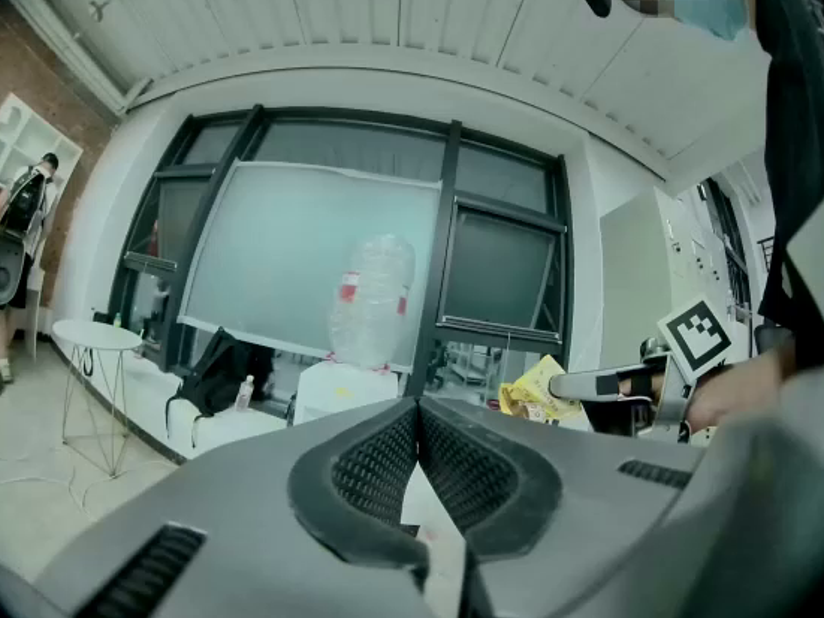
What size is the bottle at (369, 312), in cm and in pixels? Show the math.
True span: about 46.1 cm
Edges: (355, 364), (391, 236)
Span in pixels = sqrt((391 - 355)^2 + (364 - 236)^2) = 133 px
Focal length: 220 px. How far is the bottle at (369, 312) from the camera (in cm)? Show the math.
Depth = focal length * true span / span in pixels = 220 * 46.1 / 133 = 76.3 cm
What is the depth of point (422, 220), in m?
1.539
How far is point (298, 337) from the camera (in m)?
1.337
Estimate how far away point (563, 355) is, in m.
1.389
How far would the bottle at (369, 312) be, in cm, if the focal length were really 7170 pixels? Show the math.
Depth = focal length * true span / span in pixels = 7170 * 46.1 / 133 = 2485.2 cm
